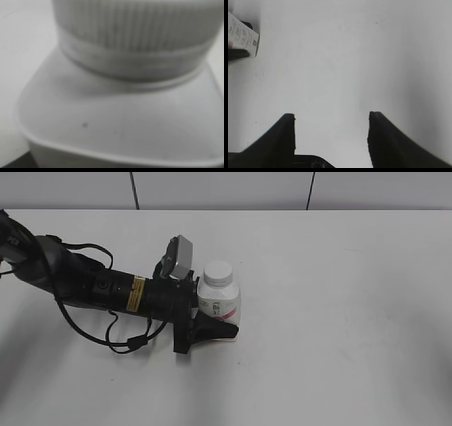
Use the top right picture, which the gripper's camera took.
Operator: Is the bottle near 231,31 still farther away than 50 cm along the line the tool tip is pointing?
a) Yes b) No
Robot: b) No
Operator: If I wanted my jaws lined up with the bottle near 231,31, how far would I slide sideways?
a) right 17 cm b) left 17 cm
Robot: b) left 17 cm
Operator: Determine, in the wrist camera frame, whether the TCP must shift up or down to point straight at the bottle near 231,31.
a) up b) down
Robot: a) up
